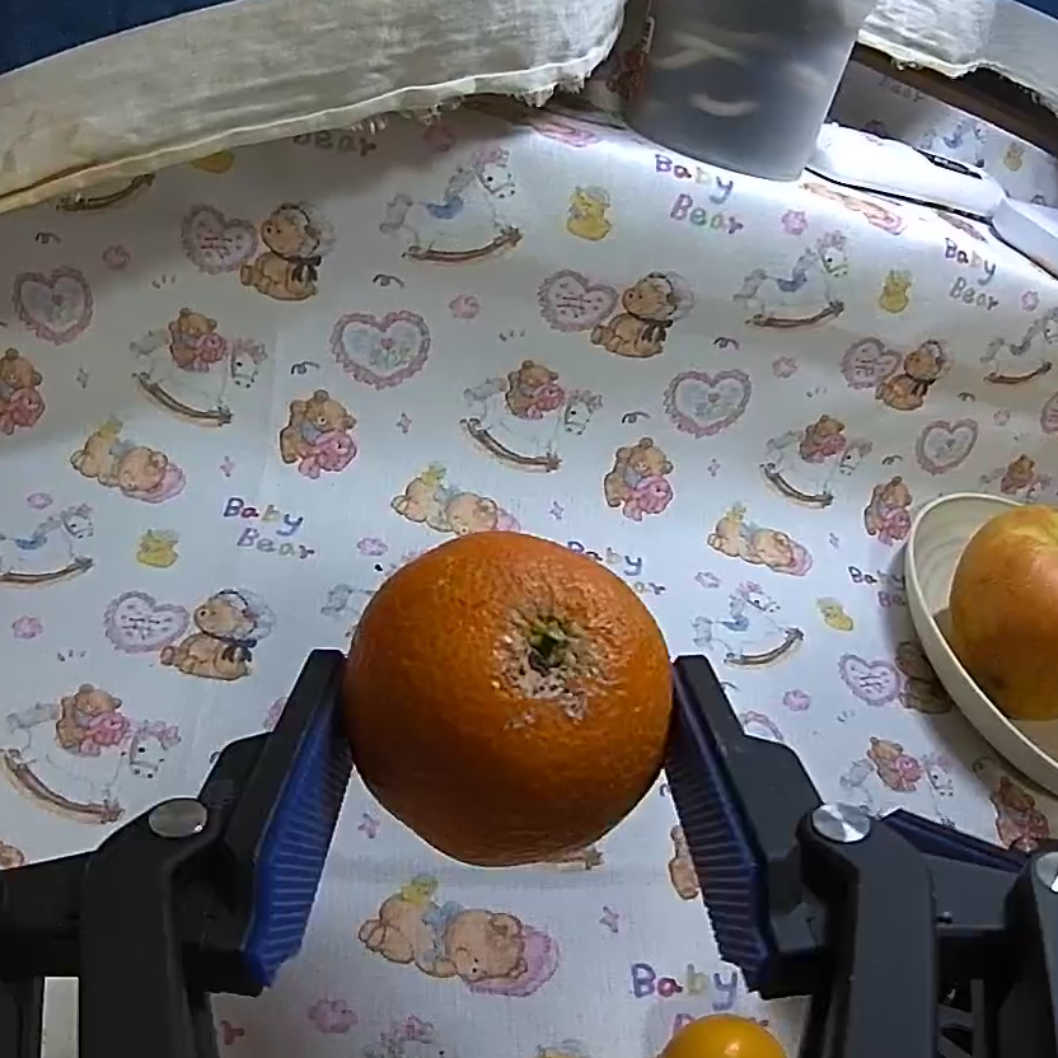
(1) How wide do my fingers need to spread to hold the large orange near (509, 696)?
A: 0.088 meters
B: 0.047 meters
Solution: B
(2) Depth reading at the large orange near (509, 696)?
A: 0.095 meters
B: 0.050 meters
Solution: A
